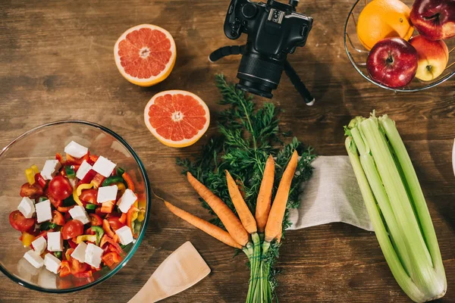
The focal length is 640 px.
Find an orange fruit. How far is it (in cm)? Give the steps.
Position in the image: (177, 117)
Edge pixels: (144, 111), (209, 123)
Apparent size = √((209 - 144)² + (123 - 111)²) = 66 px
Actual size ≈ 11.0 cm
Distance from the camera = focal length · actual size / apparent size = 640 · 11.0 / 66 = 106.7 cm
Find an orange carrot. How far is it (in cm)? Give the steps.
Position in the image: (280, 201)
Edge pixels: (268, 242), (295, 151)
Apparent size = √((295 - 268)² + (242 - 151)²) = 95 px
Actual size ≈ 15.1 cm
Distance from the camera = focal length · actual size / apparent size = 640 · 15.1 / 95 = 101.7 cm
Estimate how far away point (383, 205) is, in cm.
103.0
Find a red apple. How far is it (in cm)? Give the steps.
Position in the image: (392, 62)
Edge pixels: (366, 66), (418, 59)
Apparent size = √((418 - 366)² + (66 - 59)²) = 52 px
Actual size ≈ 8.1 cm
Distance from the camera = focal length · actual size / apparent size = 640 · 8.1 / 52 = 99.7 cm
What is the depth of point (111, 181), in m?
1.03
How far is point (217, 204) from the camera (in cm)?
105.1
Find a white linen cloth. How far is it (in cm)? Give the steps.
Position in the image: (331, 196)
Edge pixels: (313, 226), (349, 162)
Apparent size = √((349 - 313)² + (226 - 162)²) = 73 px
Actual size ≈ 12.2 cm
Distance from the camera = focal length · actual size / apparent size = 640 · 12.2 / 73 = 107.0 cm
